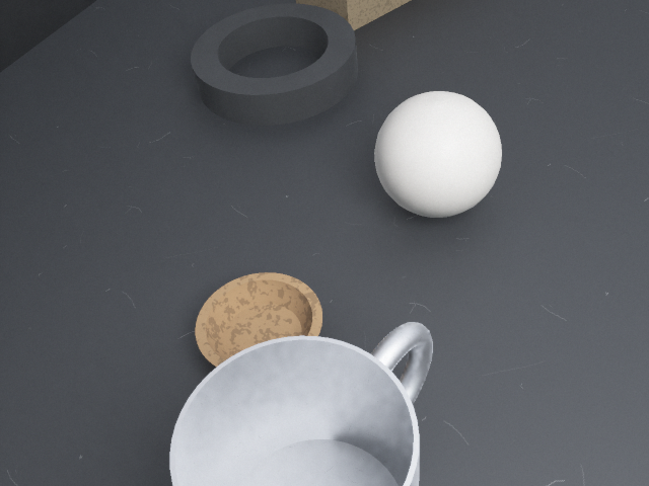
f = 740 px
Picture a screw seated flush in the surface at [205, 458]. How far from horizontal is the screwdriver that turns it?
approximately 2°
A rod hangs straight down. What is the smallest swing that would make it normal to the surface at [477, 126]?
approximately 38°
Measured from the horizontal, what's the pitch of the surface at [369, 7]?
approximately 90°
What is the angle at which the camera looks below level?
approximately 46°
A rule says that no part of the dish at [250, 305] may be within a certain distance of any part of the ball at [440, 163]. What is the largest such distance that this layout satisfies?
approximately 67 millimeters
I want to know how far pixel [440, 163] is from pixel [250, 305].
approximately 118 millimeters
